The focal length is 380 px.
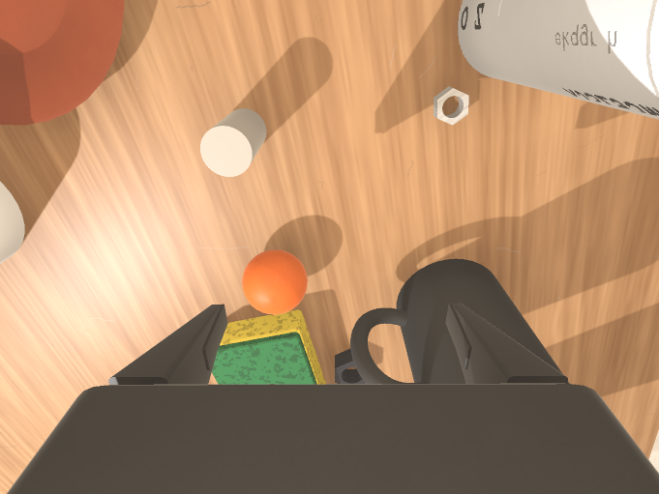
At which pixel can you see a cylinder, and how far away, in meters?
(233, 142), 0.168 meters

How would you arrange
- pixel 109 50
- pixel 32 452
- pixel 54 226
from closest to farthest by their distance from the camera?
pixel 109 50, pixel 54 226, pixel 32 452

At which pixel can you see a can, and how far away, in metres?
[580, 42], 0.096 metres

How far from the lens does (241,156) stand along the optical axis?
0.171 meters

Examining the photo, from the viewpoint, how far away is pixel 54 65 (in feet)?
0.605

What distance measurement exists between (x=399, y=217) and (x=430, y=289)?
48 mm

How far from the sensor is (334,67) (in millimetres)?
194

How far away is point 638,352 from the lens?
29.2 centimetres

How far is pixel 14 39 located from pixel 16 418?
0.305m

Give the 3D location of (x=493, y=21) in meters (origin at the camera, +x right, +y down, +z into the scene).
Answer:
(0.062, -0.085, 0.143)

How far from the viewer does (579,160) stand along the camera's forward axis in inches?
8.61

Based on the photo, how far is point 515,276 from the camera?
257mm

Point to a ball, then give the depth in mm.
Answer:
(274, 281), 215 mm

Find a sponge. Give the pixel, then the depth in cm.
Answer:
[267,352], 24.9 cm

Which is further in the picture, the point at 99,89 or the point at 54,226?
the point at 54,226

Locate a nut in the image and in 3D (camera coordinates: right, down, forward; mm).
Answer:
[460,110], at (69, -72, 200)

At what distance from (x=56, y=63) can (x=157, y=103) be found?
46mm

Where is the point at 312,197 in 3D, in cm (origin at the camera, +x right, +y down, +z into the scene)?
(-1.0, -3.0, 22.9)

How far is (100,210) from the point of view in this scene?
233mm

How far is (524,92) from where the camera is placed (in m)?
0.201

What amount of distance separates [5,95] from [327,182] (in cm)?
16.7

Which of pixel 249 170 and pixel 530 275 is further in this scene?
pixel 530 275
